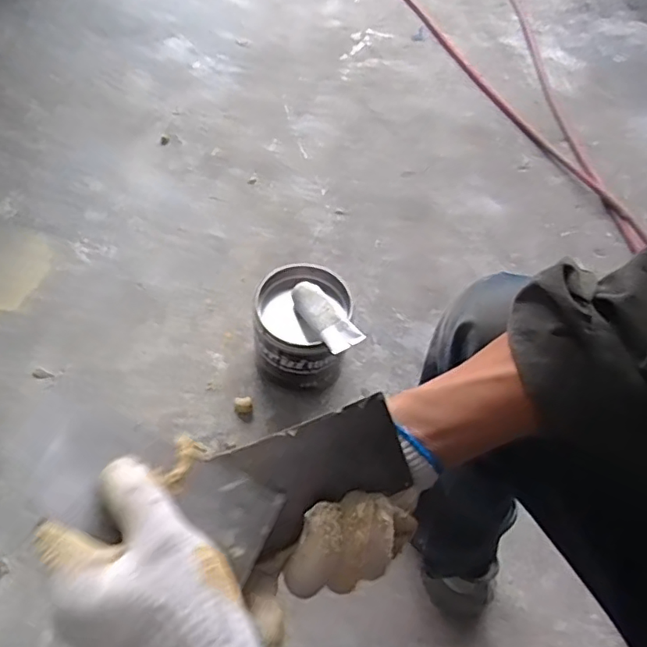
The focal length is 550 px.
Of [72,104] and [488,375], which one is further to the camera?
[72,104]

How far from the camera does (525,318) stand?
0.38 metres

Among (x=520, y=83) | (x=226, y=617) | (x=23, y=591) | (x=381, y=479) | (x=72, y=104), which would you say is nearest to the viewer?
(x=226, y=617)

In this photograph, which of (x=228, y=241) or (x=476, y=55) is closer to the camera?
(x=228, y=241)

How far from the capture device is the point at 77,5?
140.5 centimetres

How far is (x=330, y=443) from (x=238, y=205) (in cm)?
84.7

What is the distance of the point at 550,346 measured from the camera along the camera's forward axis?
0.36m

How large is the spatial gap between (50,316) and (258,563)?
30.05 inches

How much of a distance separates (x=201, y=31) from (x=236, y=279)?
2.476ft

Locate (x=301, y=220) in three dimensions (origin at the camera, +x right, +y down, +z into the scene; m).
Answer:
(-0.044, -0.207, 1.096)

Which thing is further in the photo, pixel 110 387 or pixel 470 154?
pixel 470 154

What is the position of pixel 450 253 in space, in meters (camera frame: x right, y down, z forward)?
(0.245, -0.137, 1.072)

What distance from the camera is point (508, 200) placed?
45.94 inches

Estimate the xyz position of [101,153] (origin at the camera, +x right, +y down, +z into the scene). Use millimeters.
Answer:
(-471, -360, 1145)

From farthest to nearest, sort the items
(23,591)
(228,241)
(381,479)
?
(228,241), (23,591), (381,479)

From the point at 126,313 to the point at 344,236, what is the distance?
0.43 meters

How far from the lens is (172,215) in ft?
3.53

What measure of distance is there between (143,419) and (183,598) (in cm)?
66.5

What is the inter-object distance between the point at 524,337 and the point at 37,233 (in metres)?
0.96

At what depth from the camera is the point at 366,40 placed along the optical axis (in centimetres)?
142.3

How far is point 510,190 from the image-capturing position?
3.883 ft

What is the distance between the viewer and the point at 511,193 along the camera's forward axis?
3.873 feet

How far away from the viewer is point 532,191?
46.67 inches
